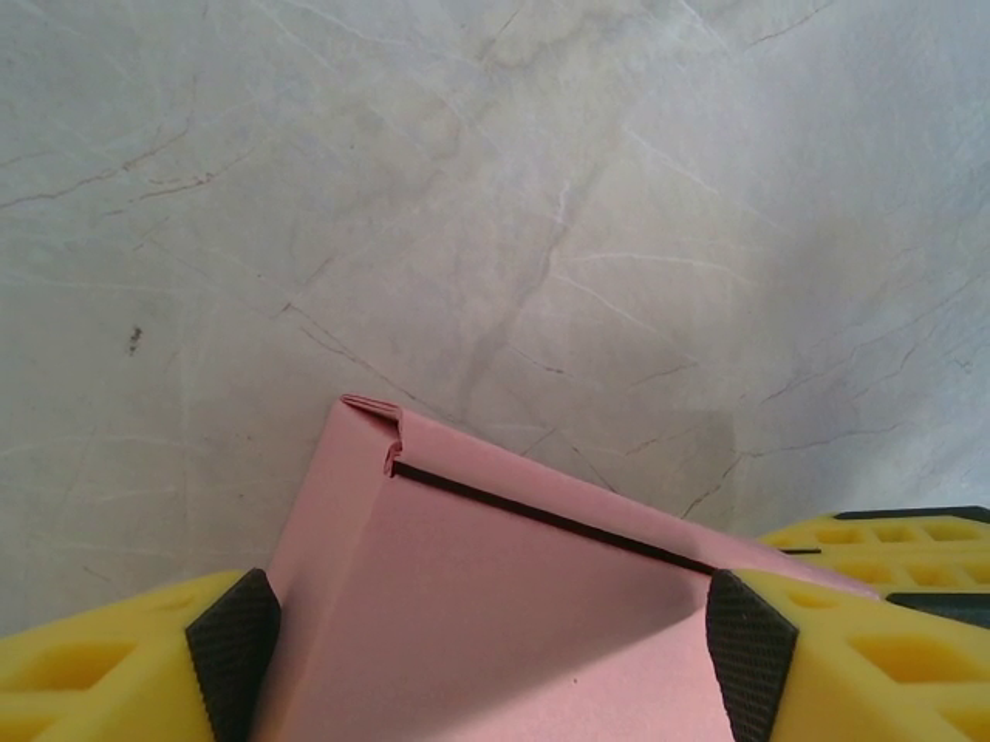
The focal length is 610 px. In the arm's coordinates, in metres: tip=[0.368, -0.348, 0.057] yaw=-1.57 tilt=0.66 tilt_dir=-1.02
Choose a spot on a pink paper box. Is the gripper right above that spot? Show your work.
Pink paper box: pixel (495, 602)
Where the gripper would land: (491, 602)
Gap right in the picture ≈ -0.005 m
Gap up in the picture ≈ 0.005 m
Picture right, in the arm's axes = (cos(yaw), sin(yaw)) = (cos(-1.57), sin(-1.57)) = (0.001, -1.000)
Picture up, in the arm's axes = (-sin(yaw), cos(yaw)) = (1.000, 0.001)
Move = gap right × picture right + gap up × picture up = -0.005 × (0.001, -1.000) + 0.005 × (1.000, 0.001) = (0.005, 0.005) m
Target = tip + move = (0.368, -0.348) + (0.005, 0.005) = (0.373, -0.343) m
Distance to move = √(0.005² + 0.005²) = 0.007 m
Lined up (within 0.02 m)? 0.007 < 0.02, so yes
